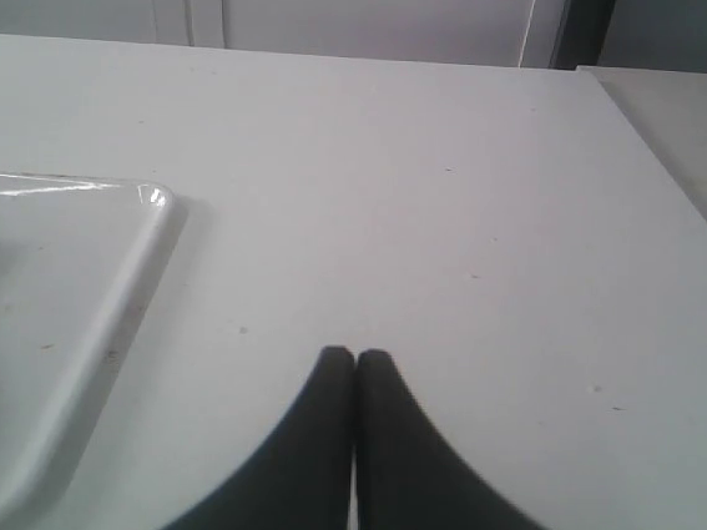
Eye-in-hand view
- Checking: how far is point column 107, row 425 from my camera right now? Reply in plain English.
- It's 29.2 centimetres away.
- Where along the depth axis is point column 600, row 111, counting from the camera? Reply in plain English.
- About 57.2 centimetres from the camera.
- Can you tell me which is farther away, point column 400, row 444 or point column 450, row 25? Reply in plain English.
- Point column 450, row 25 is further away.
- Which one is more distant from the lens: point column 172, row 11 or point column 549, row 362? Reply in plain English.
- The more distant is point column 172, row 11.
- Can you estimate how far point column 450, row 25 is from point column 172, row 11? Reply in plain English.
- It comes to 32.8 centimetres.
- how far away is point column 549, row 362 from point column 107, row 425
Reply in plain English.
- I'd say 21.8 centimetres.
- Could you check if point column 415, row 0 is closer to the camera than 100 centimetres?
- yes
